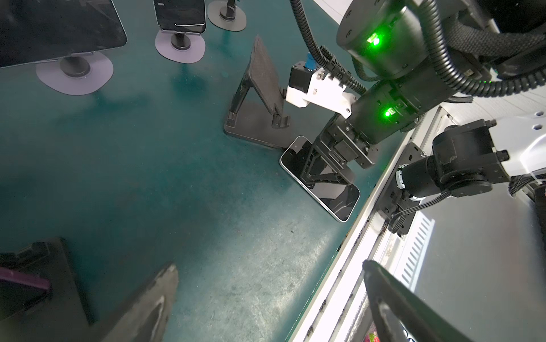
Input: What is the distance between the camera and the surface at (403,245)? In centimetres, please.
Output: The camera is 33.7 cm from the surface at (403,245).
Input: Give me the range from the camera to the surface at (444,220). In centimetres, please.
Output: Estimated at 38.6 cm.
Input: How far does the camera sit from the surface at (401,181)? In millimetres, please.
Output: 366 mm from the camera.
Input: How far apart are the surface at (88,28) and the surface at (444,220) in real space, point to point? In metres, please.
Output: Roughly 0.649 m in a straight line.
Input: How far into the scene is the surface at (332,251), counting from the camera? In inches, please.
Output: The surface at (332,251) sits about 11.8 in away.
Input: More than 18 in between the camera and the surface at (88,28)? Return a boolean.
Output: false
